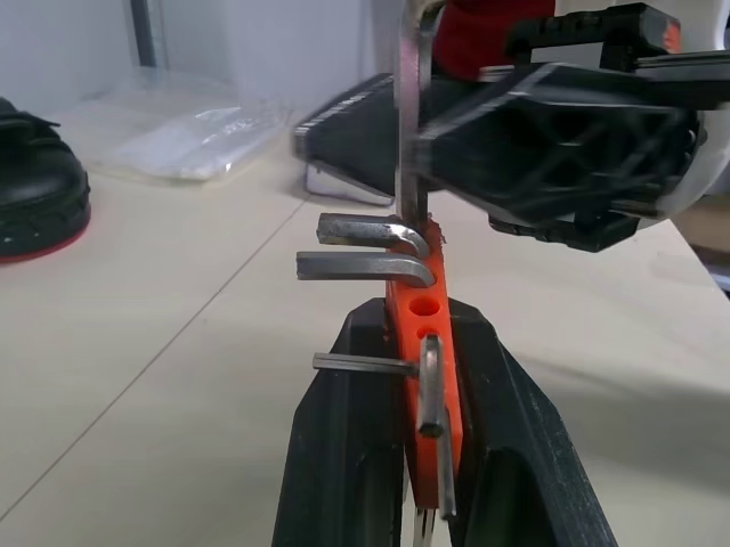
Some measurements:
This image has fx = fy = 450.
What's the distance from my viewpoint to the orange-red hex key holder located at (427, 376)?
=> 6.2cm
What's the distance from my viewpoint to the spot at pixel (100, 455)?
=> 19.9cm
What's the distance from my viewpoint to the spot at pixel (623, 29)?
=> 10.4cm
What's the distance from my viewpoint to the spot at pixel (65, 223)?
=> 31.7cm
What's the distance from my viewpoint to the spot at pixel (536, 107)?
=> 7.1cm
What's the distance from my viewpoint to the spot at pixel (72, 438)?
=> 20.4cm
